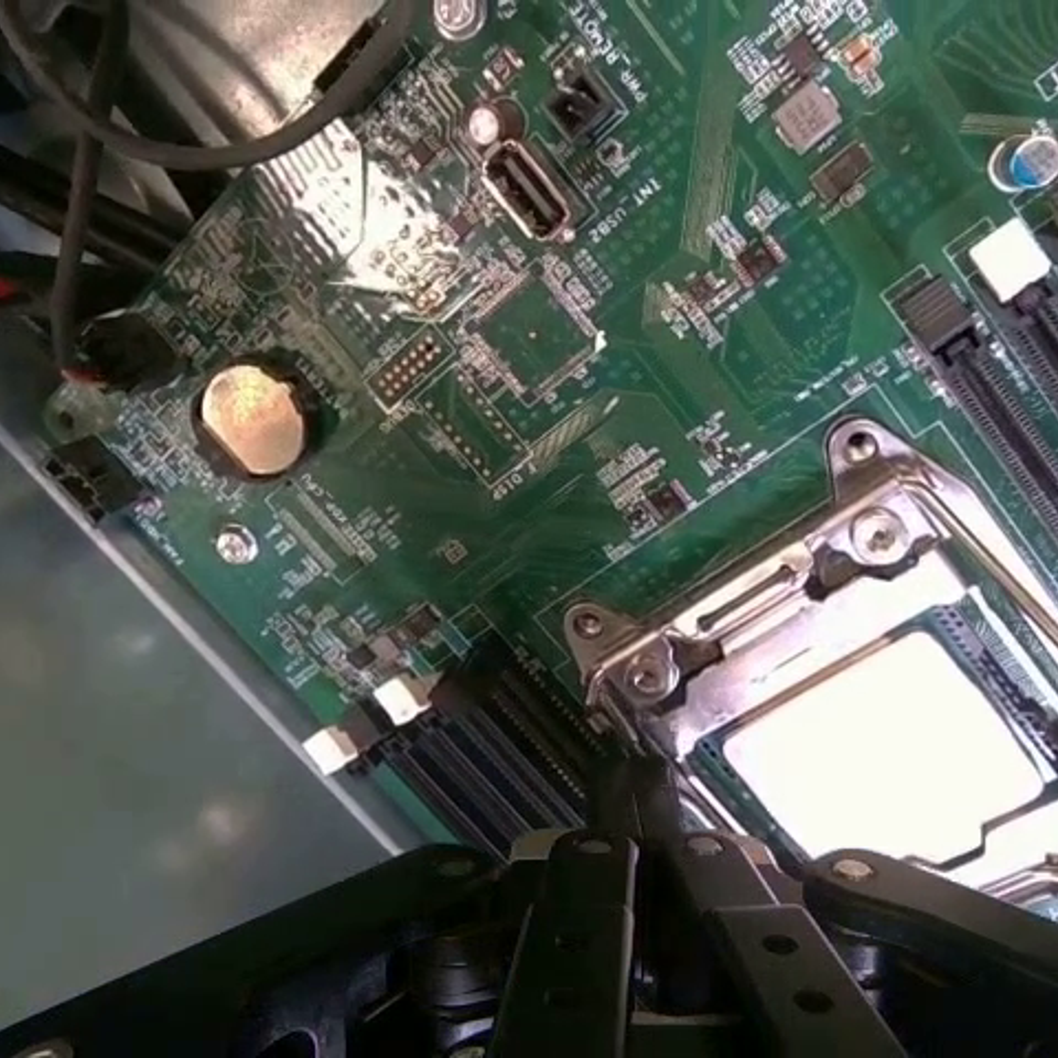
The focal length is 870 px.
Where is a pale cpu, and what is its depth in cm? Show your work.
Pixel: (887, 754)
Opposite edges: (795, 840), (975, 688)
Apparent size = sqrt((975 - 795)**2 + (840 - 688)**2) = 236 px
Physical size ~ 4.2 cm
Depth = focal length * physical size / apparent size = 870 * 4.2 / 236 = 15.5 cm
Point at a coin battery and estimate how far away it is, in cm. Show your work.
Pixel: (254, 419)
Opposite edges: (213, 375), (303, 456)
Apparent size = sqrt((303 - 213)**2 + (456 - 375)**2) = 121 px
Physical size ~ 2.1 cm
Depth = focal length * physical size / apparent size = 870 * 2.1 / 121 = 15.1 cm
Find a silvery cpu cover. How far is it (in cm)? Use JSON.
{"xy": [732, 644], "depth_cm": 14.7}
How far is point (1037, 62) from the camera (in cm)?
11.2
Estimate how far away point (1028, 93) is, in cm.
11.4
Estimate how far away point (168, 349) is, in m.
0.154
